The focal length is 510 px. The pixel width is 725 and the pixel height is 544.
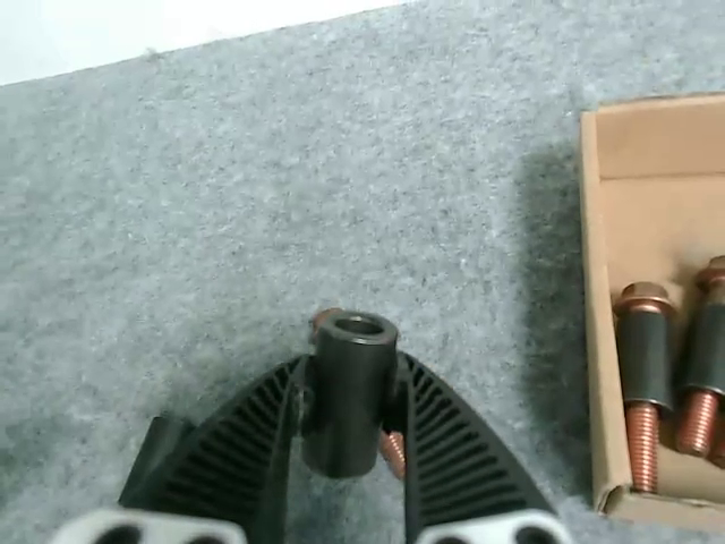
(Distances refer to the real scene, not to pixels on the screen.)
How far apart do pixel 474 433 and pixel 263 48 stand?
36.9 centimetres

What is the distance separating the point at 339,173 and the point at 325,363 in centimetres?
19.1

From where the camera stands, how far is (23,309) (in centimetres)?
27.9

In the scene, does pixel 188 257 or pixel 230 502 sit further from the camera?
pixel 188 257

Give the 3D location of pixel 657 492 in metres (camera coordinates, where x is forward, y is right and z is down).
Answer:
(0.162, 0.089, 0.070)

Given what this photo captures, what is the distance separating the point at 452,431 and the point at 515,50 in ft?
0.934

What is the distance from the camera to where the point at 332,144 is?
30.2 centimetres

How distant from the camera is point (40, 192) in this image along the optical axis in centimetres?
34.1

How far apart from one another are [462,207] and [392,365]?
0.151m

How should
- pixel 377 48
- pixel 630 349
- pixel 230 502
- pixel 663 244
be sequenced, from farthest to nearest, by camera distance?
1. pixel 377 48
2. pixel 663 244
3. pixel 630 349
4. pixel 230 502

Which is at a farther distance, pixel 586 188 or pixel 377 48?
pixel 377 48

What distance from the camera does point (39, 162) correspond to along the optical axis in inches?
14.35

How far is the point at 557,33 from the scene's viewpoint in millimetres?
315

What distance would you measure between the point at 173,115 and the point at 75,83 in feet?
0.430

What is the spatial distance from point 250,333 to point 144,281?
0.077 metres

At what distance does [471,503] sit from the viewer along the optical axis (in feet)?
0.253

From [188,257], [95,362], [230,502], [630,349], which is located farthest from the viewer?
[188,257]

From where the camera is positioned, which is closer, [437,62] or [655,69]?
[655,69]

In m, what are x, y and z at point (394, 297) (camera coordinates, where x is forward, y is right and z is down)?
(0.229, 0.008, 0.011)

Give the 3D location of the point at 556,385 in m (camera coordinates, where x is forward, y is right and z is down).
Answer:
(0.190, 0.067, 0.042)

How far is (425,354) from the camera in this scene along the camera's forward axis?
0.209 meters

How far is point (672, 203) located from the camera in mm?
221

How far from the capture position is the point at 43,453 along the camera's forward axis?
0.223 meters
